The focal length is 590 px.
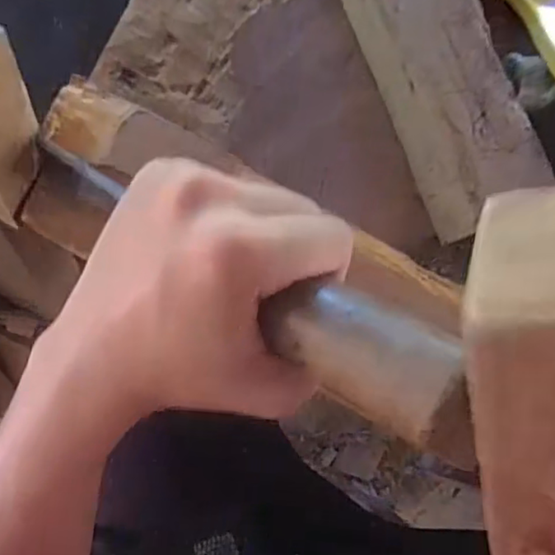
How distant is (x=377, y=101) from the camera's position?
326mm

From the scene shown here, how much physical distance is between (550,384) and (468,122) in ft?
0.618

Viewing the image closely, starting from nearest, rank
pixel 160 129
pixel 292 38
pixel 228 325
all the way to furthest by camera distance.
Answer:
1. pixel 228 325
2. pixel 160 129
3. pixel 292 38

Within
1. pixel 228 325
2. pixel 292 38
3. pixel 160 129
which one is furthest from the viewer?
pixel 292 38

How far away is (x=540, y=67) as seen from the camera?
0.308m

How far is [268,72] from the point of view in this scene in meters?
0.325

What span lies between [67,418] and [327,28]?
0.241m

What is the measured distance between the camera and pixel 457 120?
283mm

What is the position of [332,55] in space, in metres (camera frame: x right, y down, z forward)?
(0.027, -0.113, 0.330)

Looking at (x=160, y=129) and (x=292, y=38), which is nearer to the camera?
(x=160, y=129)

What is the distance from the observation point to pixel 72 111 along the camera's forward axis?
285 millimetres

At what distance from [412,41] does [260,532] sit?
31.9 centimetres

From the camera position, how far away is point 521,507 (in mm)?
151

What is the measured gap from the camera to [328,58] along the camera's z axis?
1.083ft

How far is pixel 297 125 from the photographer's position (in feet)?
1.058

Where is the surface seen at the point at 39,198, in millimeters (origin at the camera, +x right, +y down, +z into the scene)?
(-123, -39, 303)

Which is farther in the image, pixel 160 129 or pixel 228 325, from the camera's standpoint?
pixel 160 129

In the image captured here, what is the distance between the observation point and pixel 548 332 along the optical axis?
0.114 meters

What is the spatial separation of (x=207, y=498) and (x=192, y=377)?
26.1 centimetres

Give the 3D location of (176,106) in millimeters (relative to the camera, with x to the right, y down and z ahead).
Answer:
(-53, -85, 314)

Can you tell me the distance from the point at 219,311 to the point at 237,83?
0.180 m

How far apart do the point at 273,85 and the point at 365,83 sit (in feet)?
0.157
